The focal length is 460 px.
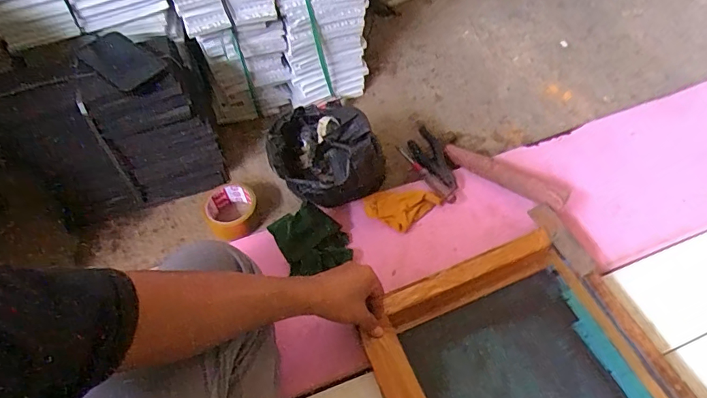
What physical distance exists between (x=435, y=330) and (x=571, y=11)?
85.0 cm

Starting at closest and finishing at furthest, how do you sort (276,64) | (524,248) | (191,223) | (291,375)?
(291,375) → (524,248) → (191,223) → (276,64)

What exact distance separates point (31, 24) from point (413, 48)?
0.709 metres

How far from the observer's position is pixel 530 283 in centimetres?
69.1

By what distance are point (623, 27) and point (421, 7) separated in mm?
460

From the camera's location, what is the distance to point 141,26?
0.779 meters

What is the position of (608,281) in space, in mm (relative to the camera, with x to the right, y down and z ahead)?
(386, 125, 694)

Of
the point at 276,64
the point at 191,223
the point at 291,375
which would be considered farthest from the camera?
the point at 276,64

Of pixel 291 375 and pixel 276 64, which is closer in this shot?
pixel 291 375

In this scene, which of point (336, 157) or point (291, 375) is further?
point (336, 157)

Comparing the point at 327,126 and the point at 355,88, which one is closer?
the point at 327,126

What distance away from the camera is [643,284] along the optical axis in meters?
0.691

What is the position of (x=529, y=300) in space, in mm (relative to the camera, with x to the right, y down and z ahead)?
(261, 150, 679)

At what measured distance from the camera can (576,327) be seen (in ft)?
2.156

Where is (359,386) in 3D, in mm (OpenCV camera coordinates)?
(8, 256, 624)

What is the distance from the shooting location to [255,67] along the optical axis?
861 millimetres

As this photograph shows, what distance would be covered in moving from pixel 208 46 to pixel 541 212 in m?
0.624

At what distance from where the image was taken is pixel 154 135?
736mm

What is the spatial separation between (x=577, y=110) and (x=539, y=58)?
0.525ft

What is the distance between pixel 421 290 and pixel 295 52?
499 millimetres

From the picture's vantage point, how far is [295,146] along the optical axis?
75.5 centimetres

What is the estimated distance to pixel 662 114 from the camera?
33.82 inches

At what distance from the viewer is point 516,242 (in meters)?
0.707
